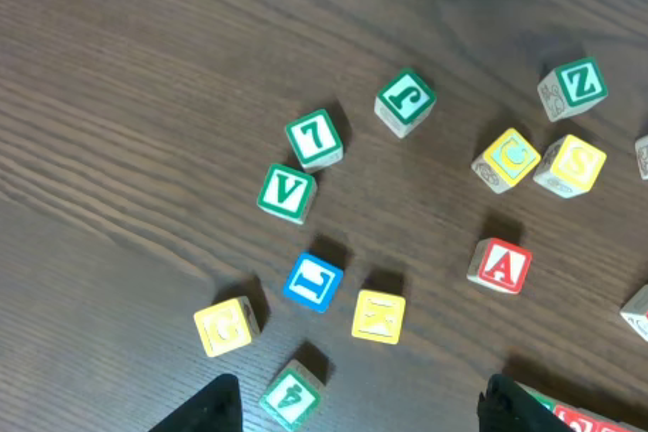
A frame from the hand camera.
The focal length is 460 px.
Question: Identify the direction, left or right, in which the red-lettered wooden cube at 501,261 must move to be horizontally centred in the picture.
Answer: Left

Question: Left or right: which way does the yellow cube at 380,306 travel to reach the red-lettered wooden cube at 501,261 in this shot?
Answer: Right

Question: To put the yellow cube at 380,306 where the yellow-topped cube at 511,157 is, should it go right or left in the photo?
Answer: Right

